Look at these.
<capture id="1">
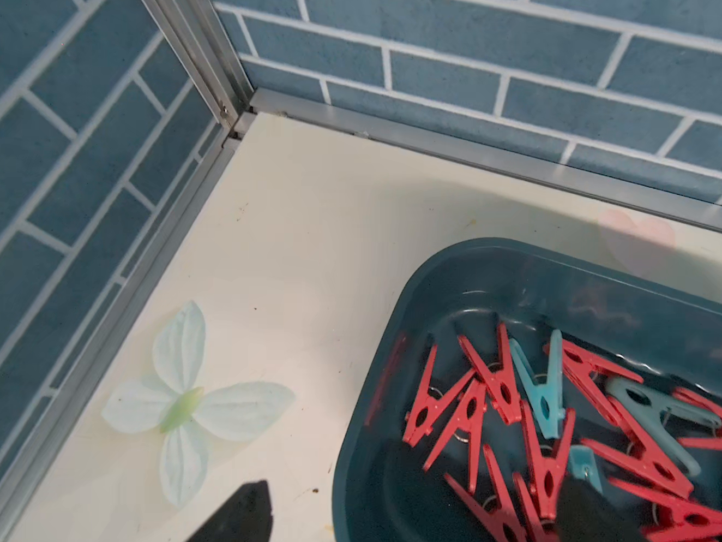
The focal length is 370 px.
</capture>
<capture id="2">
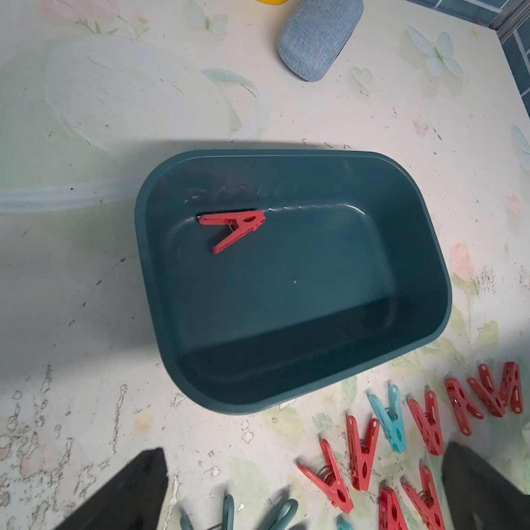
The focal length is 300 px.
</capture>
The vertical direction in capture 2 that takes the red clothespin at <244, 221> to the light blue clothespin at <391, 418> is down.
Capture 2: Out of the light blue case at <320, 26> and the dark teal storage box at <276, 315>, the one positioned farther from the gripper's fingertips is the light blue case.
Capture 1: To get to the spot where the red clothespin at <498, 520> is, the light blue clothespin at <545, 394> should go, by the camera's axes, 0.033 meters left, 0.058 meters down and 0.019 meters back.
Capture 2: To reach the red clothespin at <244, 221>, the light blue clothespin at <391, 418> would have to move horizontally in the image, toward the left.
